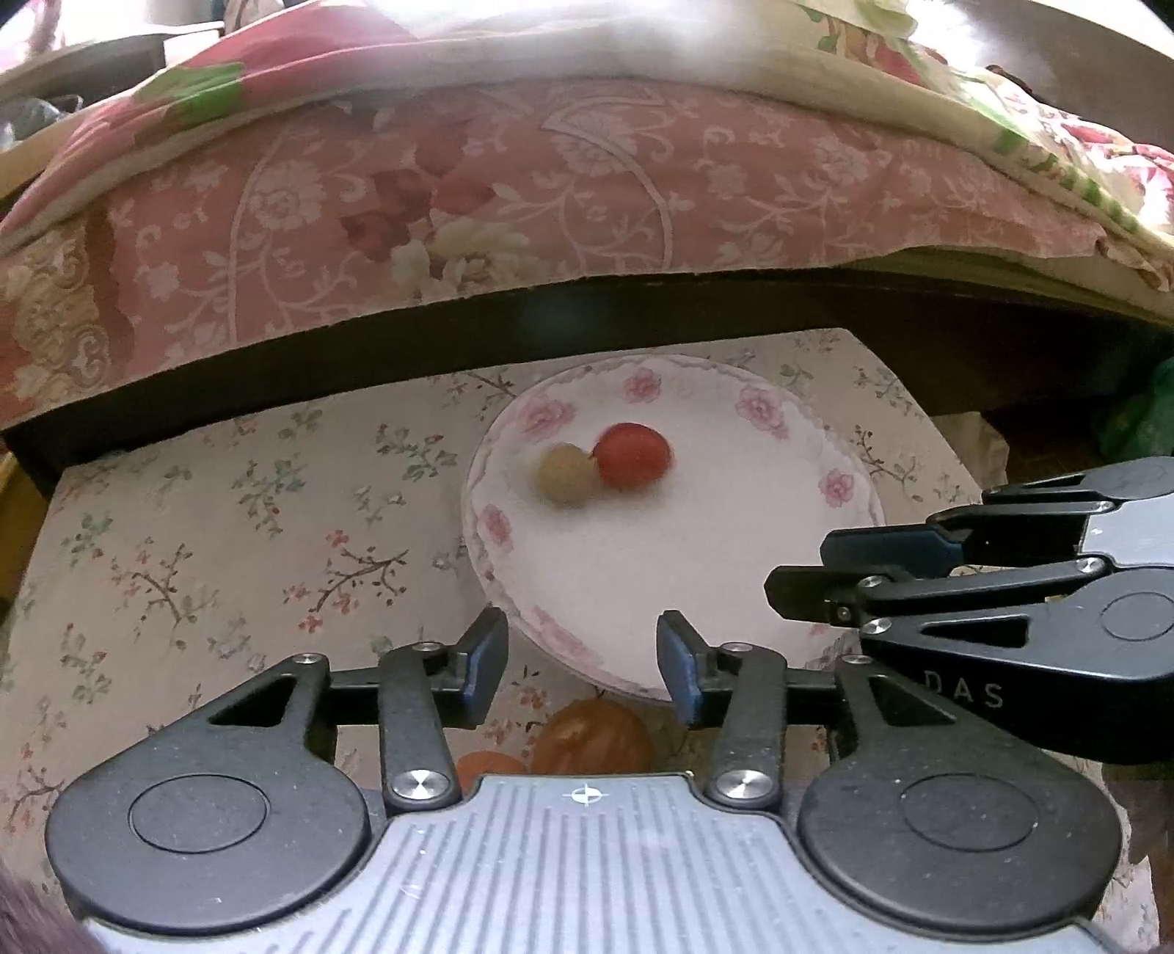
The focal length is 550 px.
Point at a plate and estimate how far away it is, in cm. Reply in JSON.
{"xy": [760, 481], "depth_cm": 26.4}
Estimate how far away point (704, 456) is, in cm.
27.3
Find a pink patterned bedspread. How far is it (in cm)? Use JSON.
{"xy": [320, 213], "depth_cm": 23.2}
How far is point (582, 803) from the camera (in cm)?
5.9
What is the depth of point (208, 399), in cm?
27.2
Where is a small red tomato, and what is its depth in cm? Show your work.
Location: (633, 455)
Edge pixels: (597, 466), (667, 442)
Size in the image = sqrt((667 - 597)^2 + (466 - 442)^2) = 74 px
Physical size: about 3.5 cm
Depth = focal length * physical size / size in the image = 550 * 3.5 / 74 = 26.0 cm
